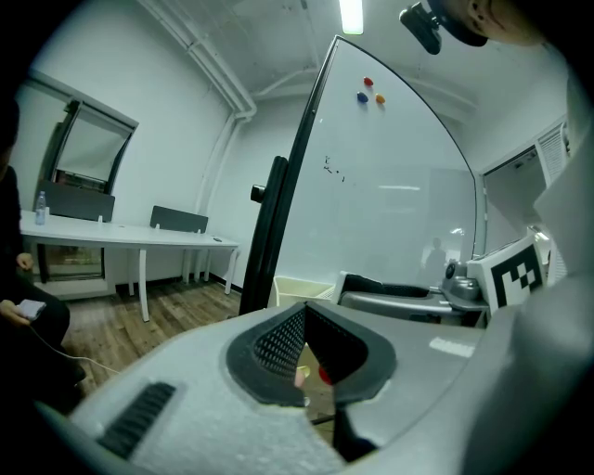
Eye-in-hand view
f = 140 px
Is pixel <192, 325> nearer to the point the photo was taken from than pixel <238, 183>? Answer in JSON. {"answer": true}
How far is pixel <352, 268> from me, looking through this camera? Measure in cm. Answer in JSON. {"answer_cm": 23.4}
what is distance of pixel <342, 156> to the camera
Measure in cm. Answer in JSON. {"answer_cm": 21.7}
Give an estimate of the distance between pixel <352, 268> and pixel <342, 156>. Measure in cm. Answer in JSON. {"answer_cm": 19.6}
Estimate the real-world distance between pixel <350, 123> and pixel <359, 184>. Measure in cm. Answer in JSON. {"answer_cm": 12.5}
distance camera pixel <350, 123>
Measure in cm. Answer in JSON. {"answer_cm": 21.8}
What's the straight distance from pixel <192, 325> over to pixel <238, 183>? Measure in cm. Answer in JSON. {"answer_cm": 184.2}
